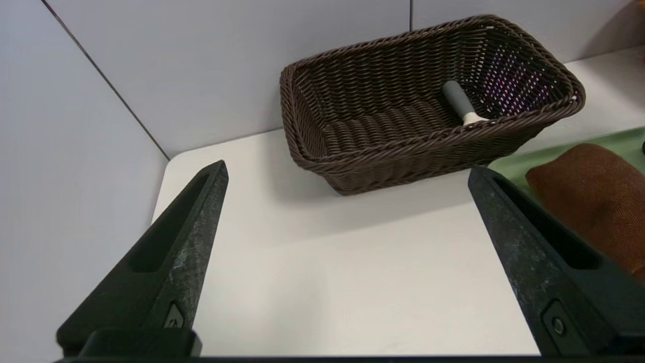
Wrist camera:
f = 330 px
- Must the brown cloth seen at column 587, row 185 go left or right to be in the horizontal centre of the picture?
= left
- Which side of the image would the brown basket seen at column 377, row 132 move toward on its way to the brown cloth seen at column 587, row 185, the left or the right?
= right
- With the brown cloth seen at column 587, row 185 as the destination, does the brown basket seen at column 377, row 132 travel closer to the camera or farther from the camera?
= closer
